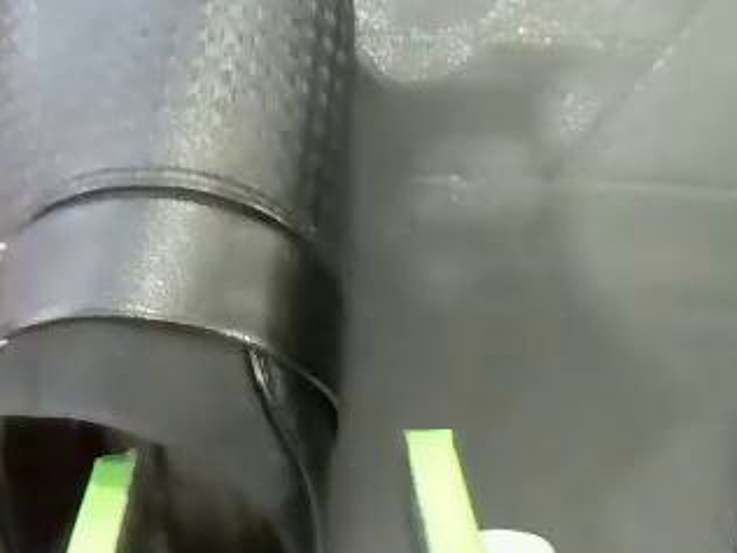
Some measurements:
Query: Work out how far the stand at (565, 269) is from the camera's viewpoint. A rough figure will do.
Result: 22 cm
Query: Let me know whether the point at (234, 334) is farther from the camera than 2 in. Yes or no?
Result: yes
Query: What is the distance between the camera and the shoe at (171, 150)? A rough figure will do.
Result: 15 cm
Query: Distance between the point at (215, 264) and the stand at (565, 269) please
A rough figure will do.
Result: 11 cm
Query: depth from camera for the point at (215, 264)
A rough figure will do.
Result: 14 cm
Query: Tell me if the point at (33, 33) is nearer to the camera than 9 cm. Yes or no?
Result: no
